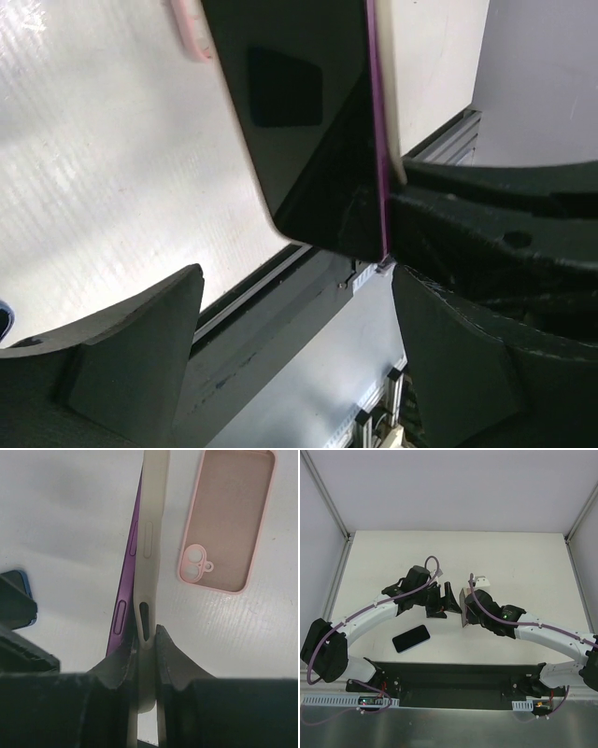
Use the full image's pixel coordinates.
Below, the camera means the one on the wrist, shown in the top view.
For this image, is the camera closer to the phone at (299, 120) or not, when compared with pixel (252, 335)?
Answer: yep
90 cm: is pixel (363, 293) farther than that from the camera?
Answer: nope
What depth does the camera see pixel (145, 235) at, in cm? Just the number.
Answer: 25.7
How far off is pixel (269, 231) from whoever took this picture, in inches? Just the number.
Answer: 13.9
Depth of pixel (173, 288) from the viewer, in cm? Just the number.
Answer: 11.5
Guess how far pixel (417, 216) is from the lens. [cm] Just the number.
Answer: 15.4
